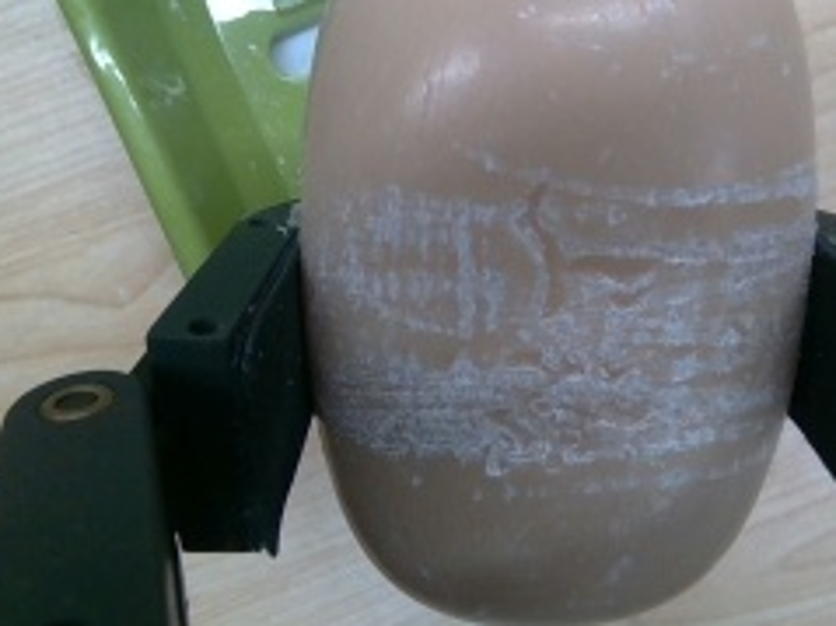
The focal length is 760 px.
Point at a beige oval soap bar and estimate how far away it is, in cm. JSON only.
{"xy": [557, 204], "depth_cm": 6.3}
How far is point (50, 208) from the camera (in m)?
0.169
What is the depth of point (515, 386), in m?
0.068
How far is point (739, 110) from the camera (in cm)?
6.6
